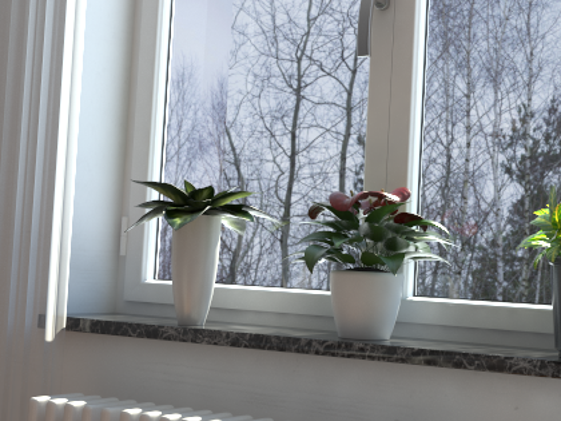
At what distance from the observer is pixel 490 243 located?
8.01 feet

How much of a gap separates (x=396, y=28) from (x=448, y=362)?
782mm

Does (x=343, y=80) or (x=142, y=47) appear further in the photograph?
(x=142, y=47)

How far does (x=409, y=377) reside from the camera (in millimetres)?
2244

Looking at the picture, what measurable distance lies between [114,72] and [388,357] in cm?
112

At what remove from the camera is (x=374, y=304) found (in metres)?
2.34

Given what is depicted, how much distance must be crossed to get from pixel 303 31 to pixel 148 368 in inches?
33.0

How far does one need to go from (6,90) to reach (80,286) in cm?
49

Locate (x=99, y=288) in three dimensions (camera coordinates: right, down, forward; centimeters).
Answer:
(-44, 19, 292)

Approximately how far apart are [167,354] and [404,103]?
2.43ft

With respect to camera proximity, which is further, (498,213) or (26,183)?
(26,183)

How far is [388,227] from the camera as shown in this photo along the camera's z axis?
236cm

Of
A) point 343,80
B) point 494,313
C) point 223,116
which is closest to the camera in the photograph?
point 494,313

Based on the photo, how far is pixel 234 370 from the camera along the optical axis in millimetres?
2474

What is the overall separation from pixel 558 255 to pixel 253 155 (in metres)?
0.93

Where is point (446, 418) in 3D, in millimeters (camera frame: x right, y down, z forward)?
(309, 387, 2195)

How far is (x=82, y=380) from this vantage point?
8.90 ft

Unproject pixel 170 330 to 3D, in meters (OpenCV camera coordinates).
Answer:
(-0.23, 0.25, 2.54)

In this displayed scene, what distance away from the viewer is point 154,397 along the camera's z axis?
8.50 ft

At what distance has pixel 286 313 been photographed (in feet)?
8.80

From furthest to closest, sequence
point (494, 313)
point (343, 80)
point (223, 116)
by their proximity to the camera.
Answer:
point (223, 116) > point (343, 80) > point (494, 313)

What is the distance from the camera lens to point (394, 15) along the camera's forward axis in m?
2.56

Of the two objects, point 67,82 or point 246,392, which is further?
point 67,82
